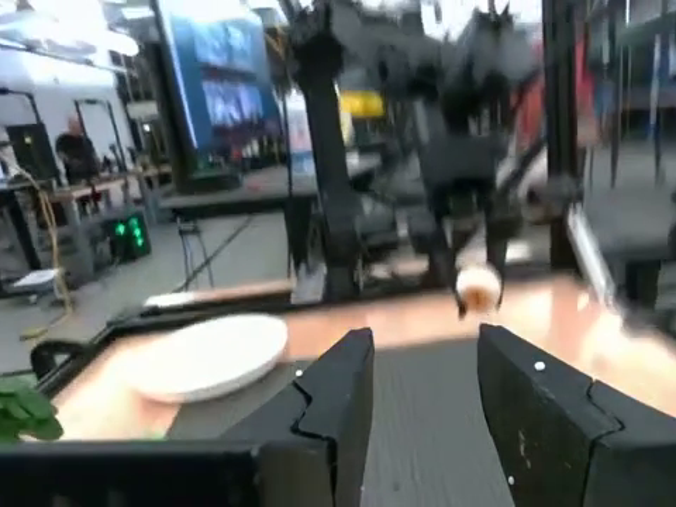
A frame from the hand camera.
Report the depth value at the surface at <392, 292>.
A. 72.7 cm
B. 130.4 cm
A
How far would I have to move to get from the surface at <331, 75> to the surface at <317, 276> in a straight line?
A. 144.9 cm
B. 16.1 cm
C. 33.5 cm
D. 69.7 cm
C
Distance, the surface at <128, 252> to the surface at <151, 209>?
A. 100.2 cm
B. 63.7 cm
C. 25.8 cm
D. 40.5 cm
B
